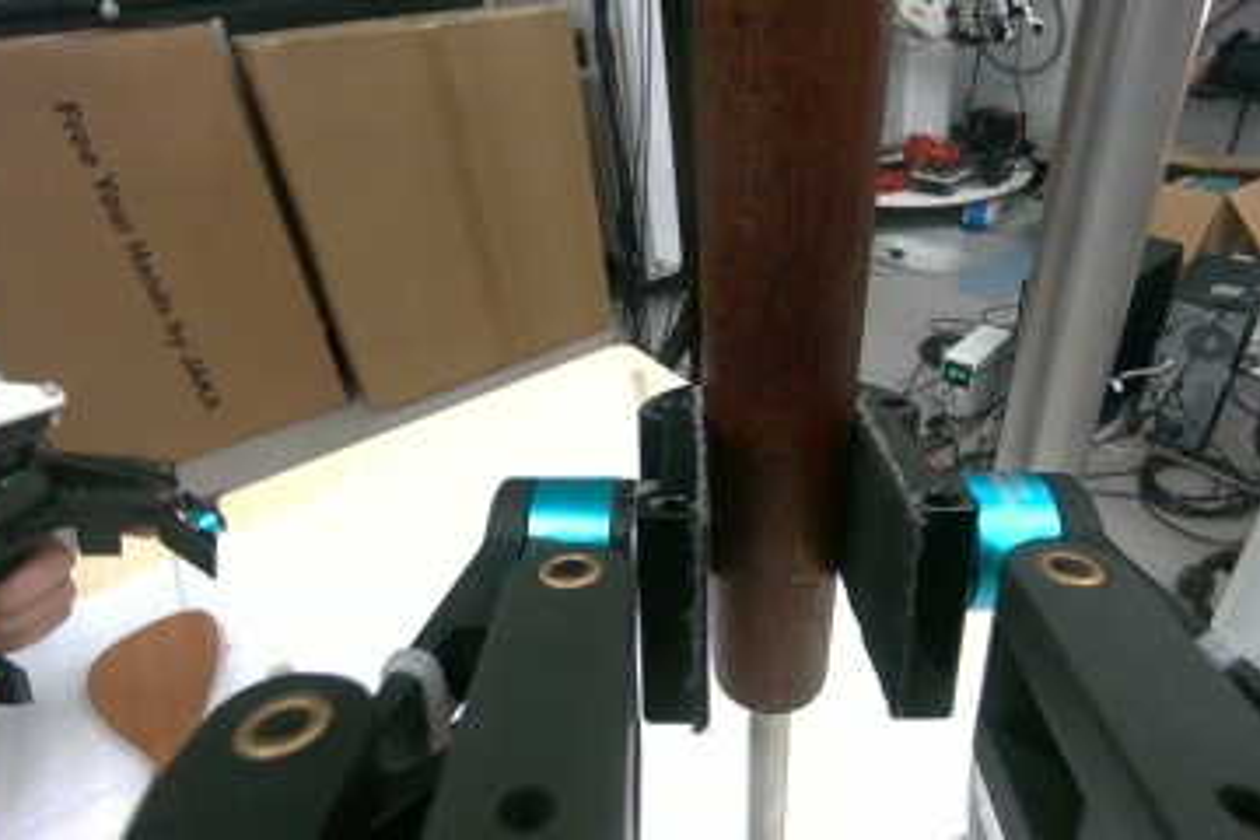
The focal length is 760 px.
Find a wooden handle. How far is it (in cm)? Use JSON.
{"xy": [792, 57], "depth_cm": 7.1}
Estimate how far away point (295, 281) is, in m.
1.873
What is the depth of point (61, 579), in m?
0.391
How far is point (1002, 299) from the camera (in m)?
2.385
